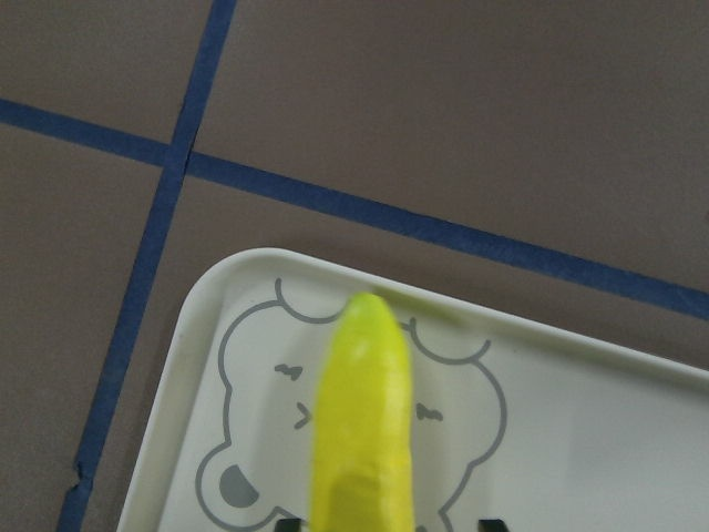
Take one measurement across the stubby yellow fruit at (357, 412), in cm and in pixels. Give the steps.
Physical size: about 3.1 cm
Edges: (315, 412), (410, 412)
Apparent size = 410 - 315 = 95 px
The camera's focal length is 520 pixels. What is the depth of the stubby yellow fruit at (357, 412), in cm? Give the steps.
Distance = focal length * physical size / apparent size = 520 * 3.1 / 95 = 17.0 cm
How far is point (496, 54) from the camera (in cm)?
20.1
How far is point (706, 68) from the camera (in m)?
0.193
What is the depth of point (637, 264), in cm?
19.3
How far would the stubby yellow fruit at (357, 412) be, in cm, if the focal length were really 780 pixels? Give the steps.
Distance = focal length * physical size / apparent size = 780 * 3.1 / 95 = 25.5 cm
